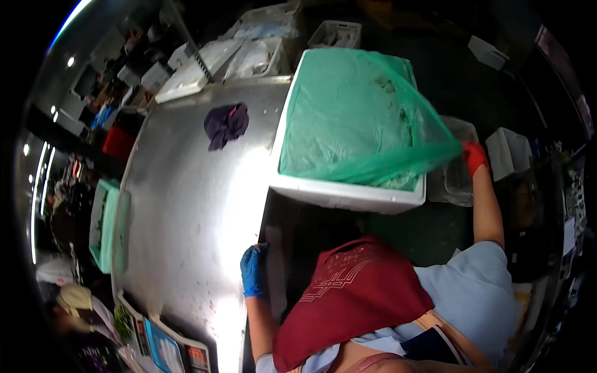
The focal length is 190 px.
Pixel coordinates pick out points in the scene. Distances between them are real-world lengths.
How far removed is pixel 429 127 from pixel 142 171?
1.27 metres

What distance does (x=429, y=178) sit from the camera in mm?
1197

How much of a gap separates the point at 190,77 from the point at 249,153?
24.96 inches

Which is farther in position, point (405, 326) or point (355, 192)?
point (355, 192)

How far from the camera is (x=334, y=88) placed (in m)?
0.54

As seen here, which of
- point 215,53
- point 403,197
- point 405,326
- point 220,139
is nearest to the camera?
point 405,326

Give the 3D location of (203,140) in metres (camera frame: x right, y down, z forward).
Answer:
(-0.433, -0.191, 0.695)

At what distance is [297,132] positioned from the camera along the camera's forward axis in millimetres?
522

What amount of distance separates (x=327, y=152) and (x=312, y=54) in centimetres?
42.2

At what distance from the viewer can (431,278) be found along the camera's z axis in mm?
195

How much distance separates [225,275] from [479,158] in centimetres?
83.0

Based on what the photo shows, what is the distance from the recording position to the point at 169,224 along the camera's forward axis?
2.131 feet

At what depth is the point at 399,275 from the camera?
0.22 metres

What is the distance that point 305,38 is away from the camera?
1.30 metres

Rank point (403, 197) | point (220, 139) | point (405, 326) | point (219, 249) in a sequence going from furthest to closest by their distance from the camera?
1. point (220, 139)
2. point (219, 249)
3. point (403, 197)
4. point (405, 326)

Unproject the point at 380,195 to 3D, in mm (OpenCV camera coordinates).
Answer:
(192, 23, 474)

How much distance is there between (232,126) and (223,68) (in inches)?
23.35

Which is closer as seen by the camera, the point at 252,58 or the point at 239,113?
the point at 239,113

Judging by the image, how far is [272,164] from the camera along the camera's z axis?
61.9cm

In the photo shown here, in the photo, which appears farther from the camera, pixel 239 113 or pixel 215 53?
pixel 215 53

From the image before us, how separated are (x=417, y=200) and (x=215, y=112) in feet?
2.72

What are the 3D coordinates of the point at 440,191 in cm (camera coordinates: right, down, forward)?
(90.0, 3.7, 106.6)

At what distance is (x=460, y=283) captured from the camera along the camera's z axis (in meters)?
0.16
